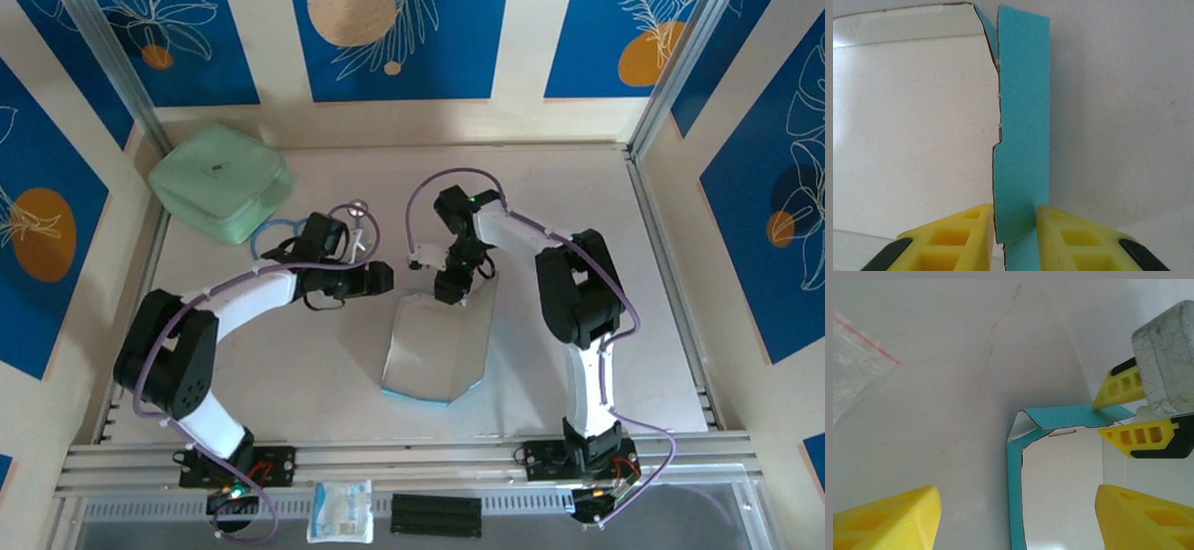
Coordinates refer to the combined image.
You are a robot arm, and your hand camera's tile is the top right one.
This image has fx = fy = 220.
[request] In the picture from the camera on the wrist, what's the up/down difference between the paper box at (1022, 113) and the gripper's direction line, in centimetres? A rough figure will do. Answer in JSON. Use signs: + is down.
[reply] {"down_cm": -4}
[request] Range to the paper box at (1022, 113), in centimetres? A rough figure will do. Answer in JSON.
[reply] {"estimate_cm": 8}
